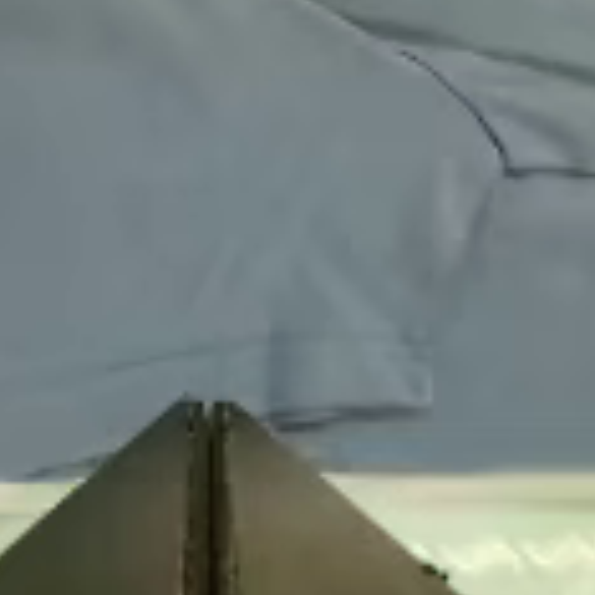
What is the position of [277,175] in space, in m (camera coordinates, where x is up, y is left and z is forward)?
(0.035, 0.006, 0.352)

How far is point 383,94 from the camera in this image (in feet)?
1.20

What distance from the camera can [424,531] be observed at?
0.39m

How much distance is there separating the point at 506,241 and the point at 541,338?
0.04 m

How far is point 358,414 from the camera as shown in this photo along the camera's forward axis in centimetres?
37.0

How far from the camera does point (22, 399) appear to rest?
317mm

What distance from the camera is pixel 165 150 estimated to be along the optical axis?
33.5 centimetres

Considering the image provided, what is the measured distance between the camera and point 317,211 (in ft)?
1.18

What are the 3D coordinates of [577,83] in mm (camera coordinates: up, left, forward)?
(71, -92, 407)

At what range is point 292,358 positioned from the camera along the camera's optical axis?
1.171ft

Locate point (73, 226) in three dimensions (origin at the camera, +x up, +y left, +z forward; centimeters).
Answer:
(1.9, 6.0, 32.3)

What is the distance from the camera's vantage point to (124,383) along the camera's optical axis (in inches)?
13.06

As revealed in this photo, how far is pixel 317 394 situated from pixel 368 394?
17 millimetres

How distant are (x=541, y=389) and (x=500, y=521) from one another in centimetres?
4.5

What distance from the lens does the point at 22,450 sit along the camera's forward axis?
1.043ft

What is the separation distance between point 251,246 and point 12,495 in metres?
0.10

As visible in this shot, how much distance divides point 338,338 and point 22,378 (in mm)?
96

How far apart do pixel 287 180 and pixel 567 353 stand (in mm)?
122
